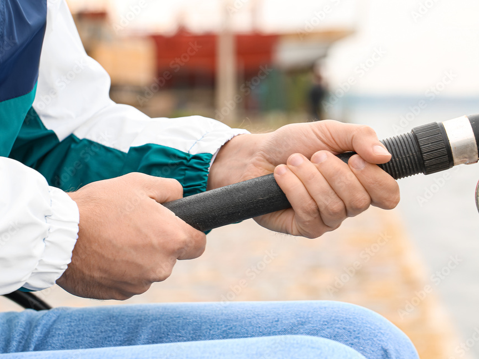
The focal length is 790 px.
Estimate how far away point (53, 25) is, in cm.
52.4
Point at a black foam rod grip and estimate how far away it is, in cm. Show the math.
Pixel: (270, 192)
Opposite edges: (179, 216), (437, 127)
Size in the image = sqrt((437 - 179)^2 + (216 - 127)^2) = 273 px
Real size: about 15.5 cm
Distance from the camera = focal length * real size / size in the image = 790 * 15.5 / 273 = 44.9 cm
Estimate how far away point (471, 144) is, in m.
0.425
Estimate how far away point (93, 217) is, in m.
0.425
